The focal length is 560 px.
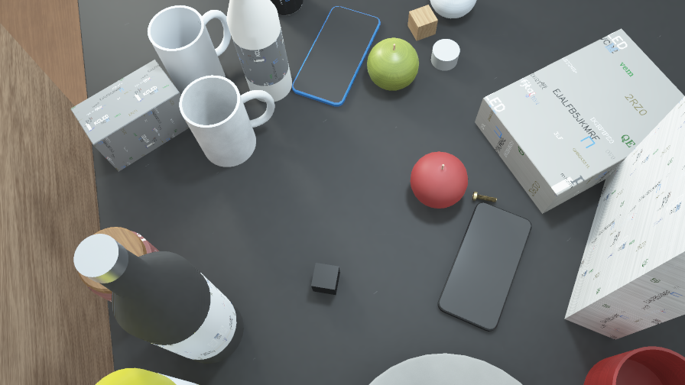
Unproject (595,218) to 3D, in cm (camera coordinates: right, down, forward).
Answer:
(30.6, 3.2, 67.8)

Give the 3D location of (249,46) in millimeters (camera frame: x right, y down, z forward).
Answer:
(-109, -172, 656)

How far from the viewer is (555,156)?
65.3cm

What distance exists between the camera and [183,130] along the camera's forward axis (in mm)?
753

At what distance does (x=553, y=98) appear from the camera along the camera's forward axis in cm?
68.4

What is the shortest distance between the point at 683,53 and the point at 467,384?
549mm

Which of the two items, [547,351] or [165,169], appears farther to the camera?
[165,169]

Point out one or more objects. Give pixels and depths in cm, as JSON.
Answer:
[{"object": "bottle", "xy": [163, 299], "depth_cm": 44.2}, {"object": "box", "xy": [576, 118], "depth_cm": 67.2}, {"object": "cylinder", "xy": [445, 54], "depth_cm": 76.1}]

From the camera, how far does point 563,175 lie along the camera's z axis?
0.644 metres

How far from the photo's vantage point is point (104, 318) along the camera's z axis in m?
1.018

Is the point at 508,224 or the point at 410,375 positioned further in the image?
the point at 508,224

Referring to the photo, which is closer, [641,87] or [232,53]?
[641,87]

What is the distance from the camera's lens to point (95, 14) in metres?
0.840

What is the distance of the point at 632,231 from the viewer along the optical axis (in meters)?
0.524

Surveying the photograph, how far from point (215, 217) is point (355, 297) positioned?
0.669 ft

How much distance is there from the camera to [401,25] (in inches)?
31.91

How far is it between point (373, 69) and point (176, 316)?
0.415 metres

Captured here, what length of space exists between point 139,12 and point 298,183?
378 mm
